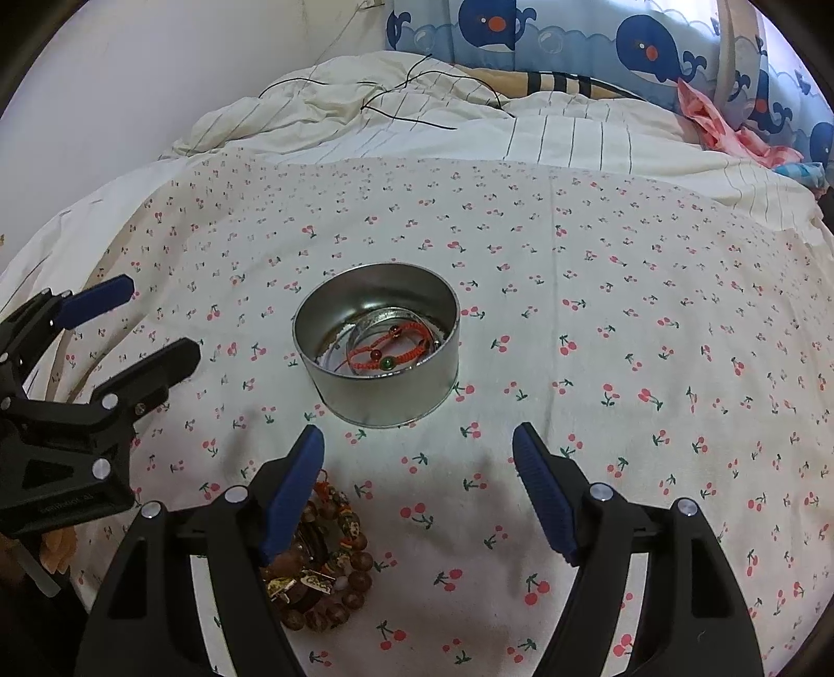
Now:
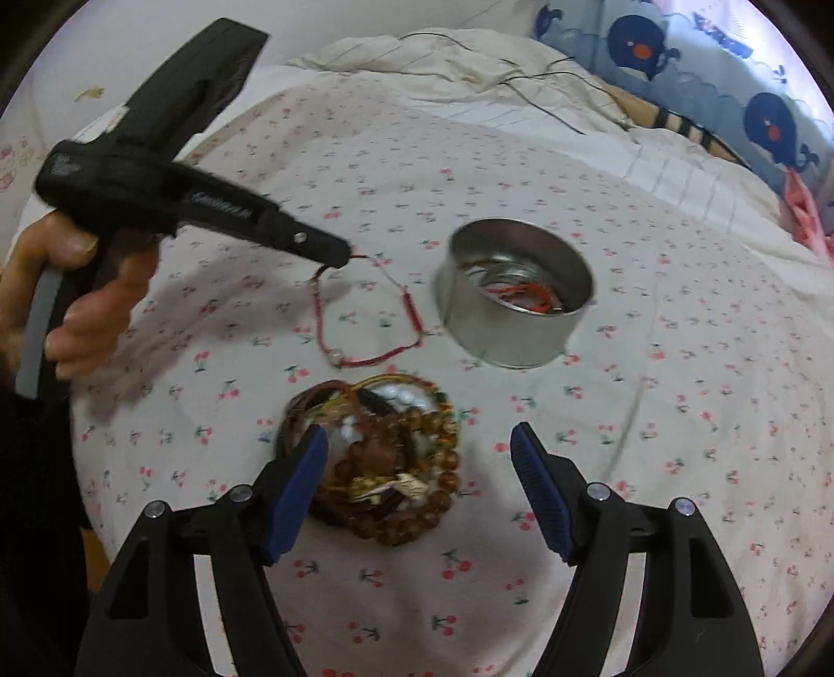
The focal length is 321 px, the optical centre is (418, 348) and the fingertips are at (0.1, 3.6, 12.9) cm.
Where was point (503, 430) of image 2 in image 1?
[402, 497]
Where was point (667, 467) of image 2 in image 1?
[609, 472]
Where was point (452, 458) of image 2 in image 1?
[358, 538]
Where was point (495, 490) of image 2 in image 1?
[411, 557]
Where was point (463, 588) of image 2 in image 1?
[403, 657]
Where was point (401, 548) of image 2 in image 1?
[337, 629]
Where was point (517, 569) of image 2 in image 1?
[450, 630]
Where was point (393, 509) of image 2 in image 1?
[317, 599]
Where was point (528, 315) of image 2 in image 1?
[393, 375]
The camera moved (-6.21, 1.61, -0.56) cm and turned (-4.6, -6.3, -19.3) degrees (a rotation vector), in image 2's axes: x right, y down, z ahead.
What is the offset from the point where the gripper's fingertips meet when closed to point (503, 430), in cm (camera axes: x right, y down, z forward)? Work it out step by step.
Same point in image 1: (402, 497)
Lens distortion: too large to triangulate
Depth by eye ≈ 17.2 cm
Right of the camera ≈ 4.8 cm
Down from the camera ≈ 4.6 cm
From the fingertips = (right, down, depth) - fingertips = (4.8, 4.6, 17.2) - (0.1, 3.6, 12.9) = (4.7, 1.0, 4.3) cm
Between the fingers? no
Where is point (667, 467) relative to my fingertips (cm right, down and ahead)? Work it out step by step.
Same point in image 1: (609, 472)
Lens distortion: too large to triangulate
Depth by eye ≈ 14.4 cm
Right of the camera ≈ 15.5 cm
Down from the camera ≈ 7.4 cm
From the fingertips = (right, down, depth) - fingertips = (15.5, 7.4, 14.4) - (0.1, 3.6, 12.9) = (15.4, 3.8, 1.5) cm
Between the fingers? no
